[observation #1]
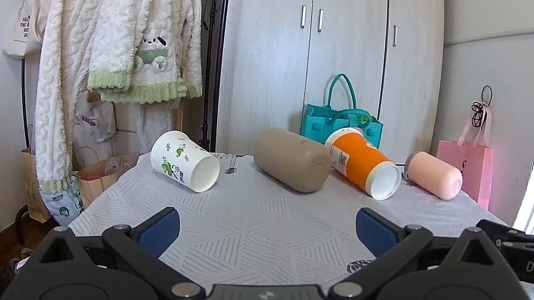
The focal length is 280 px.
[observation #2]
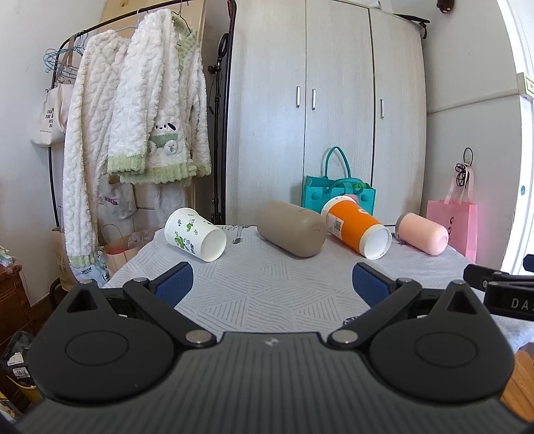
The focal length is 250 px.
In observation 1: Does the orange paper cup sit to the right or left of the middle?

Right

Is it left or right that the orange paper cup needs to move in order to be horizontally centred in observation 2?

Left

